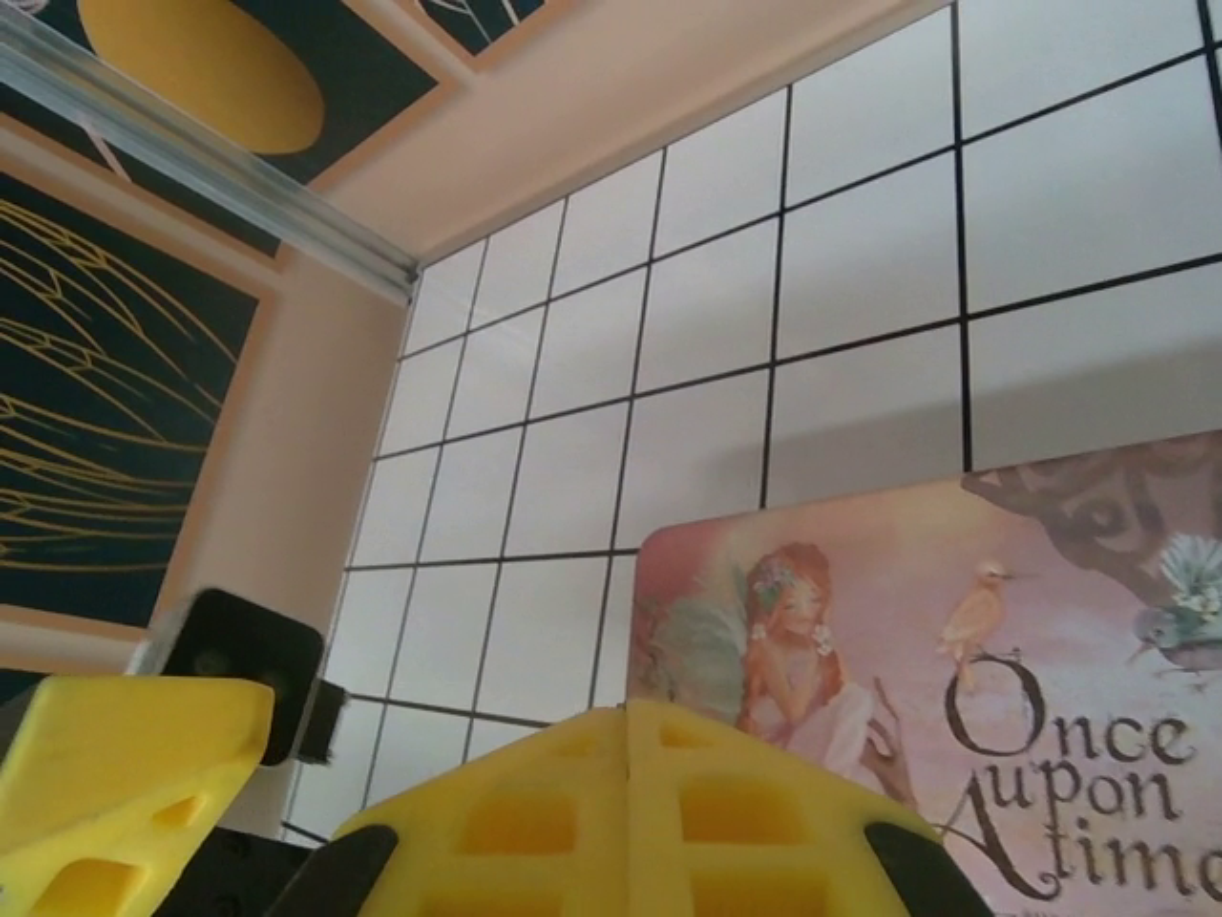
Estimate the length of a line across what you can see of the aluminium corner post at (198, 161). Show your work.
True size ≈ 5.3 cm
Edge pixels: (184, 186), (215, 133)
Size in the image = √((215 - 184)² + (186 - 133)²) = 61 px
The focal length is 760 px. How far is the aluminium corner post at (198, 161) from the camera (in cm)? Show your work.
Distance = focal length × true size / size in the image = 760 × 5.3 / 61 = 66.0 cm
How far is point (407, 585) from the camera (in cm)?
57.4
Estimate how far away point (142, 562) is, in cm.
60.1
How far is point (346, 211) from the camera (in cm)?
73.2
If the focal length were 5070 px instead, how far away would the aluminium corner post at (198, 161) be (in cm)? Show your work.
Distance = focal length × true size / size in the image = 5070 × 5.3 / 61 = 440.5 cm
